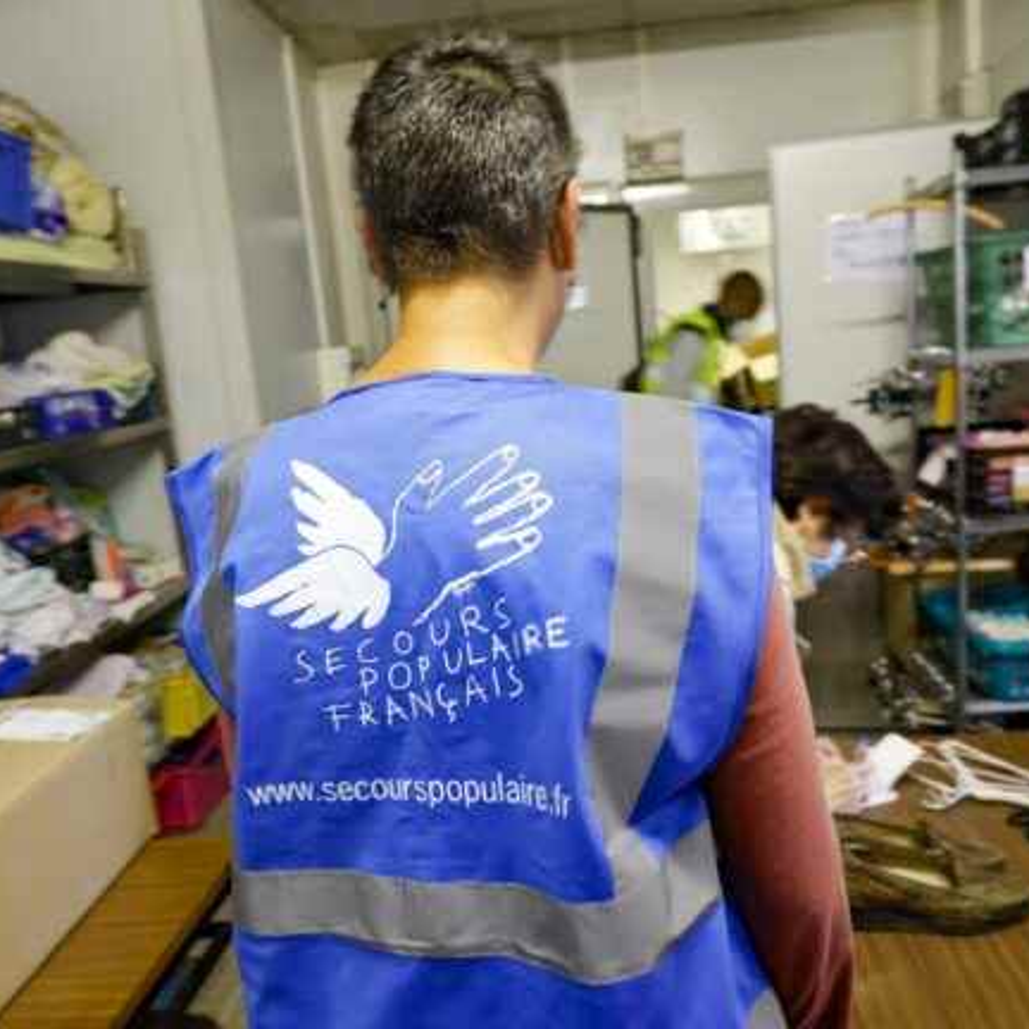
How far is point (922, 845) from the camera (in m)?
1.039
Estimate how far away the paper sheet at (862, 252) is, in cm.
276.8
